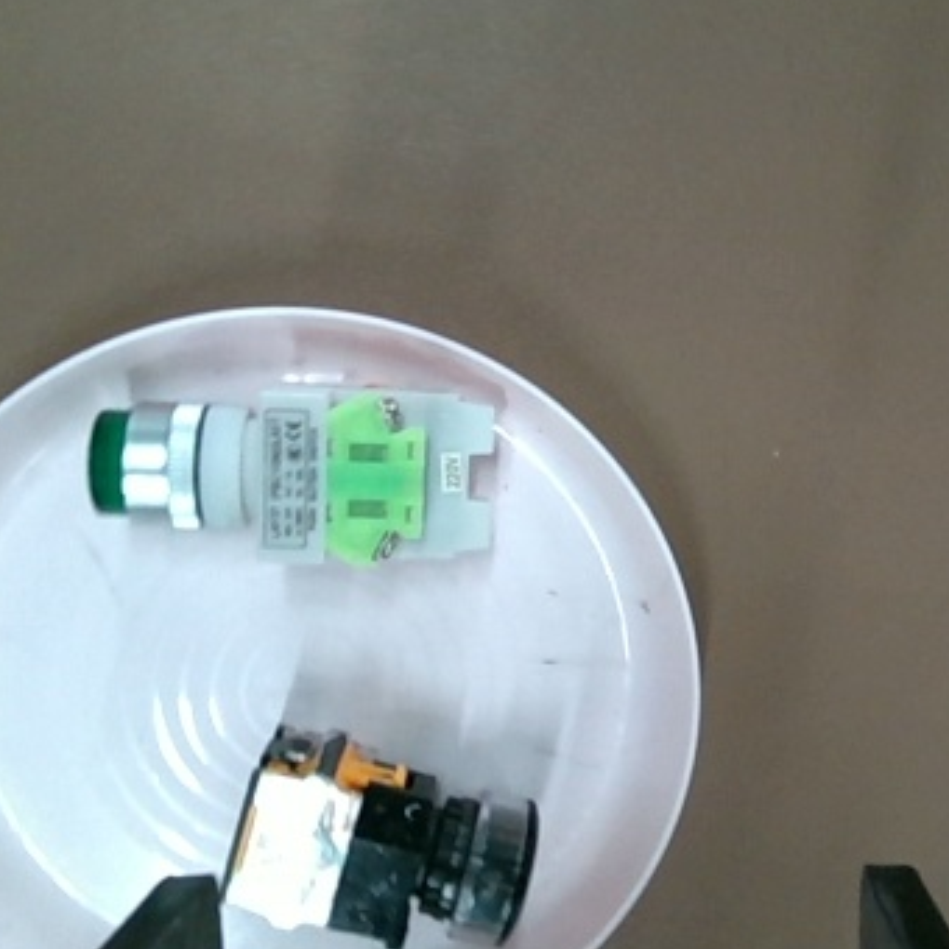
The distance from the gripper fingertips to the switch at x=383, y=855 is what?
(1) 4 inches
(2) 6 inches
=> 1
How far does the hand have to reach forward to get level with the plate at x=23, y=699?
(1) 1 inch
(2) 3 inches
(3) 2 inches
=> 2
Left or right: which way must the jaws travel to line up with the green component at x=314, y=478?
(1) right
(2) left
=> 2
Figure out whether the plate at x=23, y=699 lies left or right of the hand.
(1) right
(2) left
=> 2
Tell me whether the green component at x=314, y=478 is above or below the gripper axis in the wrist view, and how far.
(1) 2 inches up
(2) 2 inches down
=> 1
